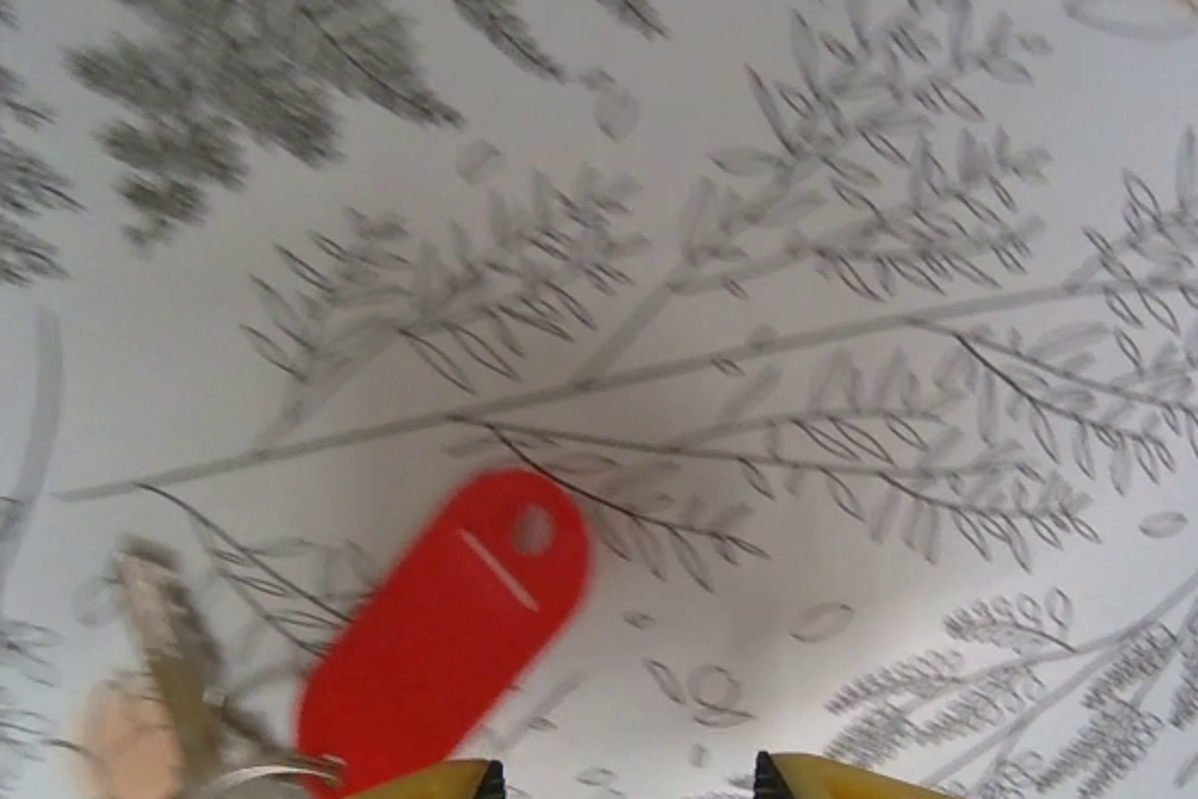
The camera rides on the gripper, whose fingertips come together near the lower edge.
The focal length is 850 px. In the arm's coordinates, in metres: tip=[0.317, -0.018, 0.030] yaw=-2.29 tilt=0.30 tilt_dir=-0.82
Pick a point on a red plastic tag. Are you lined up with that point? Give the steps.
Red plastic tag: pixel (488, 584)
Where the gripper would land: (625, 724)
Offset right in the picture: about -0.017 m
Offset up in the picture: about 0.020 m
Picture right, in the arm's axes = (cos(yaw), sin(yaw)) = (cos(-2.29), sin(-2.29)) = (-0.659, -0.752)
Picture up, in the arm's axes = (-sin(yaw), cos(yaw)) = (0.752, -0.659)
Move = offset right * picture right + offset up * picture up = -0.017 * (-0.659, -0.752) + 0.020 * (0.752, -0.659) = (0.026, 0.000) m
Goal = tip + move = (0.317, -0.018) + (0.026, 0.000) = (0.343, -0.018) m
Distance to move = sqrt(0.026^2 + 0.000^2) = 0.026 m
Lined up (within 0.02 m)? 0.026 >= 0.02, so no
